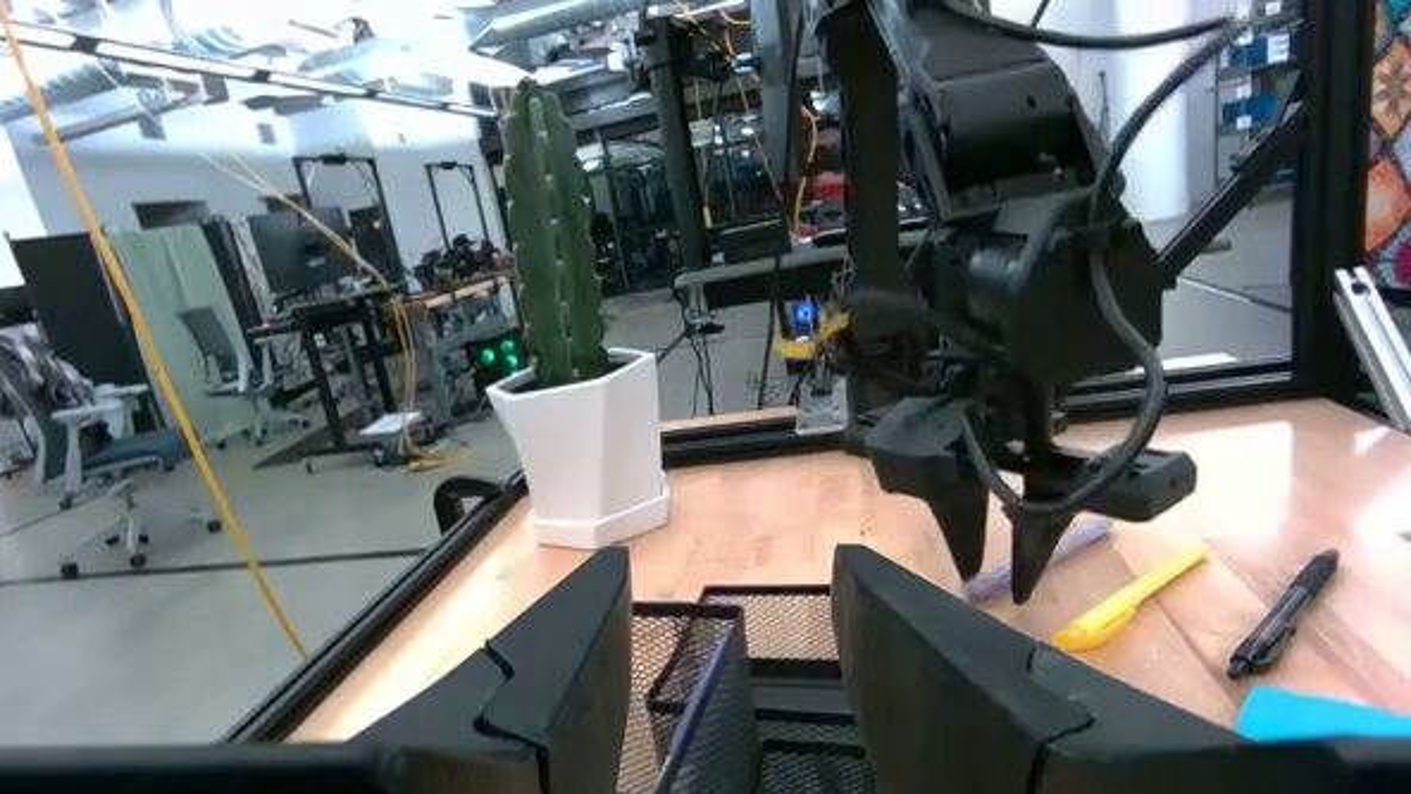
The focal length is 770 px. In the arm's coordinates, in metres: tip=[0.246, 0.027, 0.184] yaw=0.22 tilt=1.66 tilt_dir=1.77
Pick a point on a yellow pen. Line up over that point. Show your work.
Yellow pen: at (1085, 635)
Spot straight below the gripper: below the image
Gap right in the image ≈ 0.181 m
Gap up in the image ≈ 0.258 m
Image right, in the arm's axes = (cos(yaw), sin(yaw)) = (cos(0.22), sin(0.22)) = (0.976, 0.218)
Image up, in the arm's axes = (-sin(yaw), cos(yaw)) = (-0.218, 0.976)
Move = gap right × image right + gap up × image up = 0.181 × (0.976, 0.218) + 0.258 × (-0.218, 0.976) = (0.120, 0.291) m
Target = tip + move = (0.246, 0.027) + (0.120, 0.291) = (0.366, 0.318) m
Length of the move = √(0.120² + 0.291²) = 0.315 m
Lined up to begin with (within 0.02 m)? 0.315 ≥ 0.02, so no
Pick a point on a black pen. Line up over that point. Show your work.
Black pen: at (1259, 652)
Spot straight below the gripper: below the image
Gap right in the image ≈ 0.242 m
Gap up in the image ≈ 0.220 m
Image right, in the arm's axes = (cos(yaw), sin(yaw)) = (cos(0.22), sin(0.22)) = (0.976, 0.218)
Image up, in the arm's axes = (-sin(yaw), cos(yaw)) = (-0.218, 0.976)
Move = gap right × image right + gap up × image up = 0.242 × (0.976, 0.218) + 0.220 × (-0.218, 0.976) = (0.188, 0.267) m
Target = tip + move = (0.246, 0.027) + (0.188, 0.267) = (0.434, 0.294) m
Length of the move = √(0.188² + 0.267²) = 0.327 m
Lined up to begin with (within 0.02 m)? 0.327 ≥ 0.02, so no
